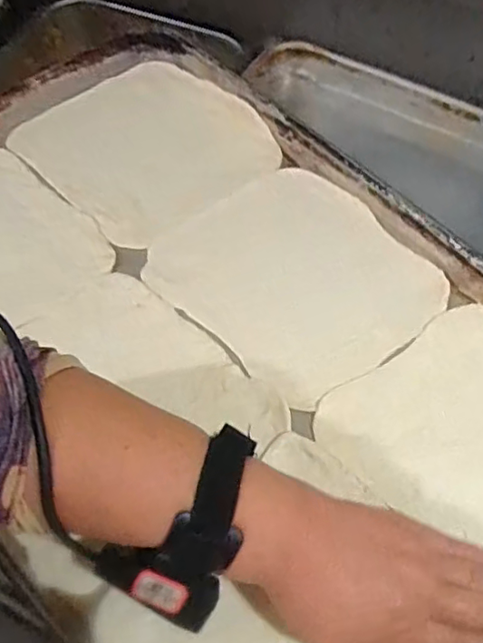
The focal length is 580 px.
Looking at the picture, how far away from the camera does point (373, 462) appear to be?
0.39 meters

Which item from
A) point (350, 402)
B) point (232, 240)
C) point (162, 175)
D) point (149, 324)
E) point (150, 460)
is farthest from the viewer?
point (162, 175)

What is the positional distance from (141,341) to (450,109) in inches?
16.21

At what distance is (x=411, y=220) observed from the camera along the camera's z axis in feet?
1.67

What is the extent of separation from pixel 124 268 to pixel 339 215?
0.18 meters

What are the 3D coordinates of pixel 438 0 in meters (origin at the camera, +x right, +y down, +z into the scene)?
(0.202, -0.307, 0.704)

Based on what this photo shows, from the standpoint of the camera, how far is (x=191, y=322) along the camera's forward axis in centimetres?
45.4

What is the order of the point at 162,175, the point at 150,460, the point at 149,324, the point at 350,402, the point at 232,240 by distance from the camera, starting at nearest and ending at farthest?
the point at 150,460 < the point at 350,402 < the point at 149,324 < the point at 232,240 < the point at 162,175

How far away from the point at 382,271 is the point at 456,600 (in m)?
0.28

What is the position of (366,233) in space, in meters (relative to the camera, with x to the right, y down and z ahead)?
(0.105, -0.065, 0.522)

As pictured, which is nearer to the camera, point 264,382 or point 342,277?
point 264,382

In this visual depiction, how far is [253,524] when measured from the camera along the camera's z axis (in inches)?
10.78

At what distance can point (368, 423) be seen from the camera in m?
0.41

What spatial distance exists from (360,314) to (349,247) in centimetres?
6.8

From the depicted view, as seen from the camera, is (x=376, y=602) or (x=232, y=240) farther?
(x=232, y=240)

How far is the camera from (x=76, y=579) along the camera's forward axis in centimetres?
33.2

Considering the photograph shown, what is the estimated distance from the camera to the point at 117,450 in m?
0.27

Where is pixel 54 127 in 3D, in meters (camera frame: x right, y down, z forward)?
(-0.166, -0.160, 0.592)

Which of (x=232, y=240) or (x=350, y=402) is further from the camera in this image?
(x=232, y=240)

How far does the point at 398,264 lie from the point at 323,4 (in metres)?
0.66

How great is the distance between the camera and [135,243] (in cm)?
50.5

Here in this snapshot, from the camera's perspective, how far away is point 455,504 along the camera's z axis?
1.198 ft

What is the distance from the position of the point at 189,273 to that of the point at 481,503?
276 mm
